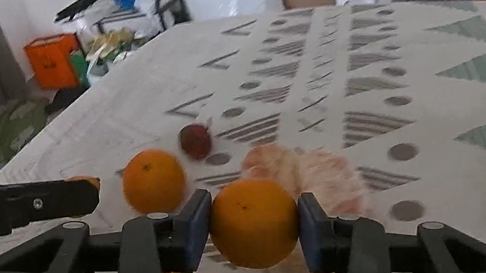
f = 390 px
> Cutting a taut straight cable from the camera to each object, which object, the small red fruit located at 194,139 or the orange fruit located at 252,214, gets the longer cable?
The small red fruit
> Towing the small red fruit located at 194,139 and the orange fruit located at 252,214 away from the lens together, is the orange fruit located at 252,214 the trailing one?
Yes
